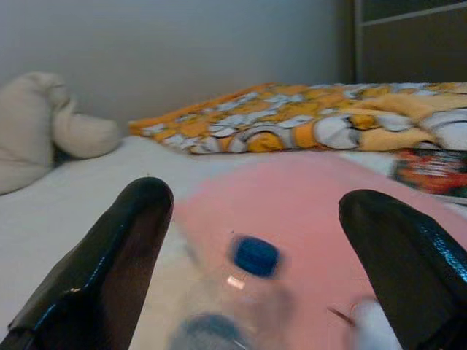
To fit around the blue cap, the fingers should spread 2.6cm.
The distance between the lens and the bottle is 19.4cm.
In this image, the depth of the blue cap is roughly 16.4cm.
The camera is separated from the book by 49.0cm.
